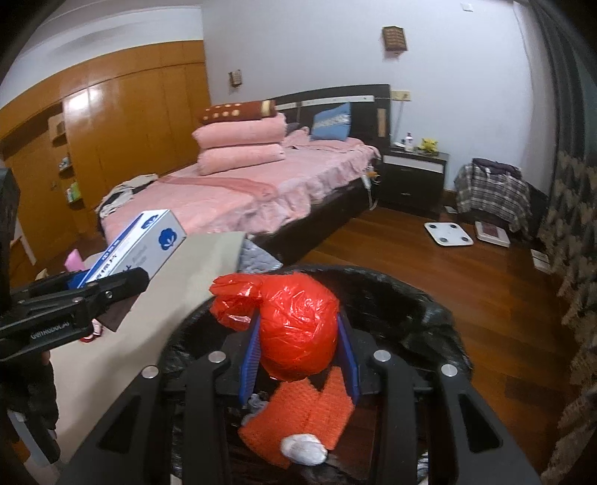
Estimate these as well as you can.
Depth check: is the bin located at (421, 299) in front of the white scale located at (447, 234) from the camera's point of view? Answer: yes
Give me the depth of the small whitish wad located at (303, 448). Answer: about 8.4 in
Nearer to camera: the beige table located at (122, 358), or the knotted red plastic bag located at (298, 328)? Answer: the knotted red plastic bag
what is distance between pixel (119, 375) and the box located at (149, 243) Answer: about 9.0 in
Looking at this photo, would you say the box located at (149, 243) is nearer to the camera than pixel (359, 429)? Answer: yes
